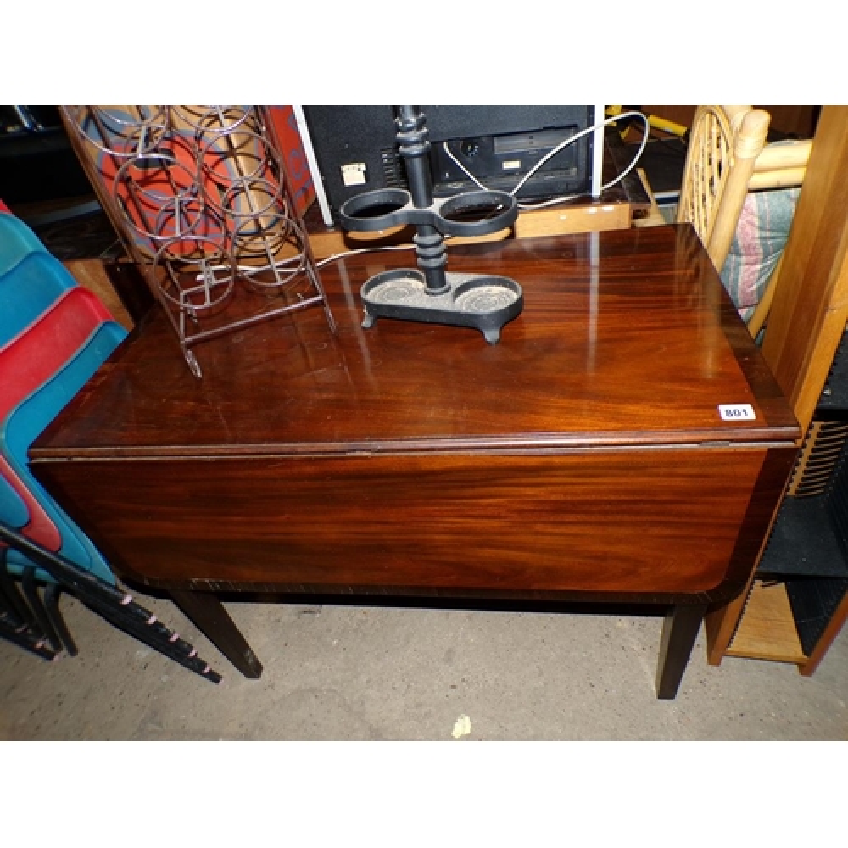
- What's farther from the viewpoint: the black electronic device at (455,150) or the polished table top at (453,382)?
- The black electronic device, by depth.
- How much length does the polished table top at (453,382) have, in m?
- It's about 0.982 m long.
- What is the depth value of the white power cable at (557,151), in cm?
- Close to 133.7 cm.
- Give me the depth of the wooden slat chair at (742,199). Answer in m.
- Maybe 1.175 m.
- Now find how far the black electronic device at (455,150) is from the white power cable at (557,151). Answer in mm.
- Somewhere around 174 mm.
